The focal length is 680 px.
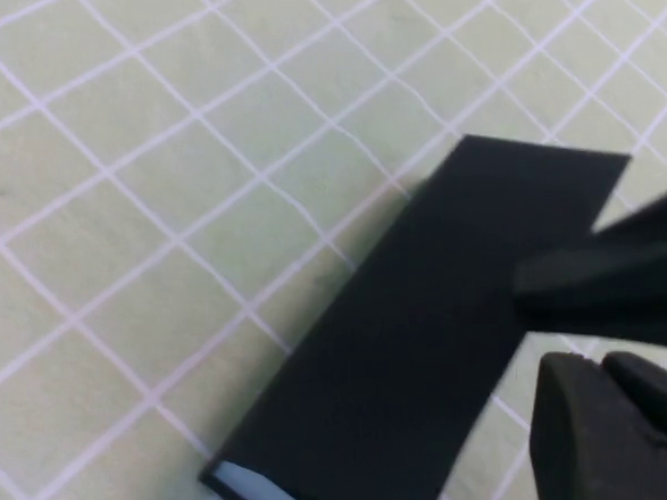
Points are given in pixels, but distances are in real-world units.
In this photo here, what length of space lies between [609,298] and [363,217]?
140mm

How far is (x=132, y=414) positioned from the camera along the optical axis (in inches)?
9.02

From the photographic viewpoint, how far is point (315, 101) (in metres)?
0.316

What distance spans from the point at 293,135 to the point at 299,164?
0.048 feet

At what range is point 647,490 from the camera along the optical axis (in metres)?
0.069

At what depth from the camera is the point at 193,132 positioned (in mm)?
287

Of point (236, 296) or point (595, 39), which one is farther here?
point (595, 39)

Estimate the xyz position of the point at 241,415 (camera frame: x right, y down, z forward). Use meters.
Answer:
(-0.033, 0.059, 0.242)

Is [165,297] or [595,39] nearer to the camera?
[165,297]

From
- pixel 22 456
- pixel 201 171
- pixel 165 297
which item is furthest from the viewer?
pixel 201 171

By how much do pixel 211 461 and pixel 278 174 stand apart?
122mm

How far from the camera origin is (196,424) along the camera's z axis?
0.771ft

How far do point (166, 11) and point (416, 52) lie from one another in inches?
4.87

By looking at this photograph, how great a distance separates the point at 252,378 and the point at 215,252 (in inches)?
2.03

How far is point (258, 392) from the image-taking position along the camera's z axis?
24.7 centimetres

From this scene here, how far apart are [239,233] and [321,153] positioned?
57mm

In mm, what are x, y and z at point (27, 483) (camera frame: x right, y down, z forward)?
(-94, 72, 211)

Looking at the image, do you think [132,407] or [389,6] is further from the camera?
[389,6]

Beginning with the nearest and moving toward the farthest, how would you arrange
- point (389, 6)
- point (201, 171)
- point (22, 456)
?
point (22, 456) → point (201, 171) → point (389, 6)

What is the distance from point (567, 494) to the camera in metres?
0.070

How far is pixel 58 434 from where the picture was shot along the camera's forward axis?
0.219 m

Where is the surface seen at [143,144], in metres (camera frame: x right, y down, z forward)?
(-0.076, -0.042, 0.277)

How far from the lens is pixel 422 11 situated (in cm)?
36.5
